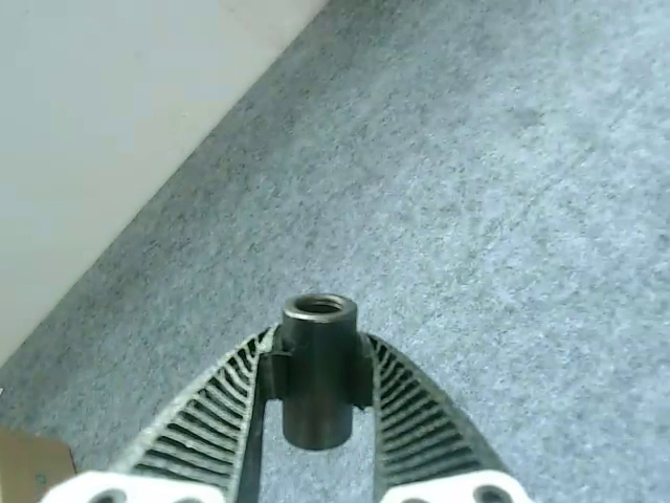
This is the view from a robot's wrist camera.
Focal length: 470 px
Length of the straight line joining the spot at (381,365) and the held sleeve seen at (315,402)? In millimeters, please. Straight line: 19 mm.
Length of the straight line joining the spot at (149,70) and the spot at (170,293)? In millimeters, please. Straight line: 186 mm.
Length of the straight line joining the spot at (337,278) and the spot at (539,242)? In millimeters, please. Straight line: 109 mm.
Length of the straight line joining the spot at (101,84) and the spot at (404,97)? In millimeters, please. Straight line: 241 mm.
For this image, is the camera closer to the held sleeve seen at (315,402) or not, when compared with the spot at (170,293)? Yes.
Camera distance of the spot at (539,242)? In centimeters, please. The depth is 21.6 cm.
